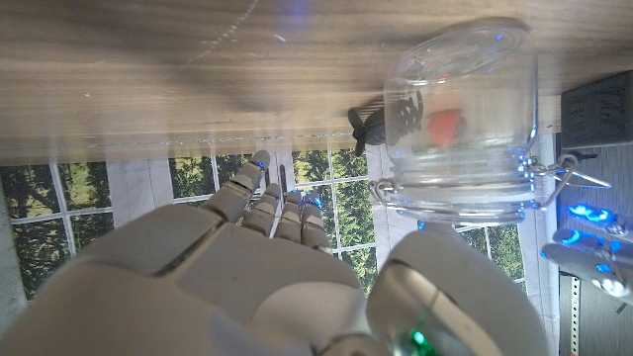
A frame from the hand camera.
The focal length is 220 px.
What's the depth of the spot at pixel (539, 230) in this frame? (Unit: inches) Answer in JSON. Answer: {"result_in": 31.3}
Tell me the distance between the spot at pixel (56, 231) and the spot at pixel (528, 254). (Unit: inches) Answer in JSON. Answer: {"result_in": 56.6}
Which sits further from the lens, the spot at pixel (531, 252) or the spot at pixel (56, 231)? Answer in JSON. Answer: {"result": "spot at pixel (531, 252)"}
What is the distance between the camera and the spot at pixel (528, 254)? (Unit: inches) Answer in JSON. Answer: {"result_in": 30.9}
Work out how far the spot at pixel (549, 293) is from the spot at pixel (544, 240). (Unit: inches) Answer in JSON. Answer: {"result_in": 6.7}
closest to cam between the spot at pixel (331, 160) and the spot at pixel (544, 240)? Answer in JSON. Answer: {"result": "spot at pixel (331, 160)"}
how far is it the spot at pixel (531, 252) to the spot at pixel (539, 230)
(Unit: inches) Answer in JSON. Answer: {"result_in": 3.1}
